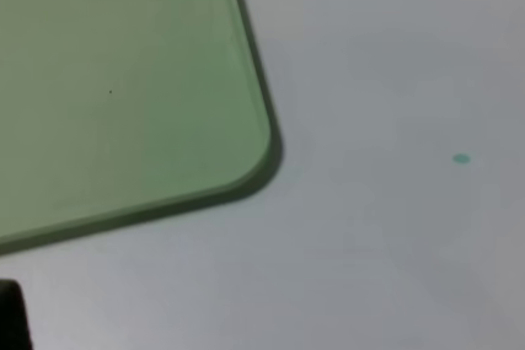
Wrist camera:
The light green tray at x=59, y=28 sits 15.5 inches from the gripper's fingertips.
